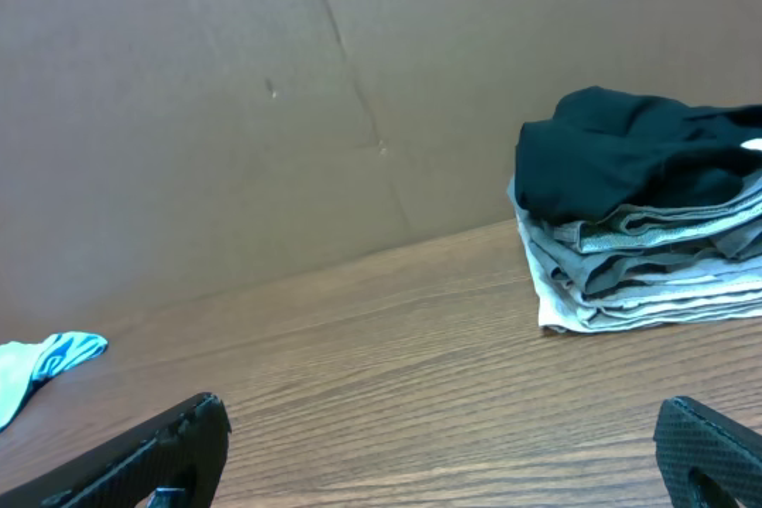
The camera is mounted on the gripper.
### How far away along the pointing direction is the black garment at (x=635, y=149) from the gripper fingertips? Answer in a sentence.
It's 28.4 cm.

